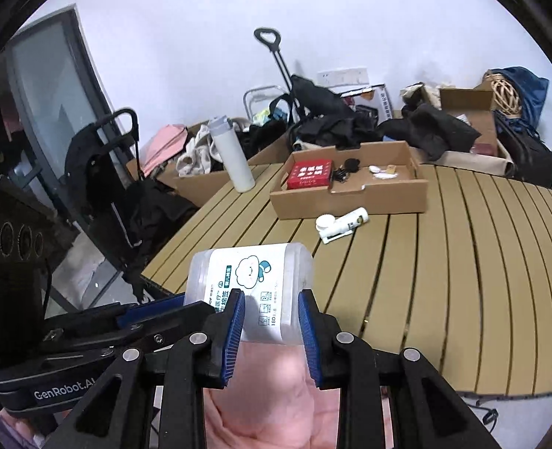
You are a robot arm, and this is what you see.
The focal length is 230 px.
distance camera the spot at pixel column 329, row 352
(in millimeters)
approximately 71 millimeters

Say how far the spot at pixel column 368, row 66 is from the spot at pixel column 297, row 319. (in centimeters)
approximately 111.7 centimeters

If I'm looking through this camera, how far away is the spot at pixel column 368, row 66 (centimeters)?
approximately 79.8 centimeters

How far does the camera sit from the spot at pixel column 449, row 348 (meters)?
approximately 0.186 meters

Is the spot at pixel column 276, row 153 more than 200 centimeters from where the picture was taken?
no

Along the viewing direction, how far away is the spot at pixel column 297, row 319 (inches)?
approximately 4.5 inches

